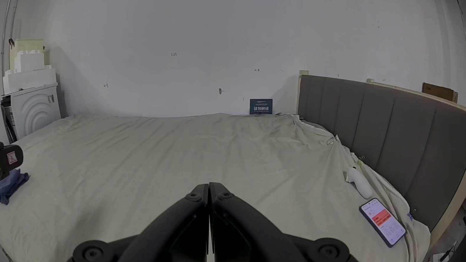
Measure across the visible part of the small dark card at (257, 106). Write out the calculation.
Physical span ≈ 17.8 cm
Edge pixels: (249, 106), (272, 106)
Apparent span = 272 − 249 = 23 px
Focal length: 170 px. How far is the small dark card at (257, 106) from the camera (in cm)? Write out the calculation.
Depth = focal length × physical span ÷ apparent span = 170 × 17.8 ÷ 23 = 131.6 cm
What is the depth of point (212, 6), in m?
1.052
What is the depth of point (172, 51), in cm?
114.8
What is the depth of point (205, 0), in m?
1.039
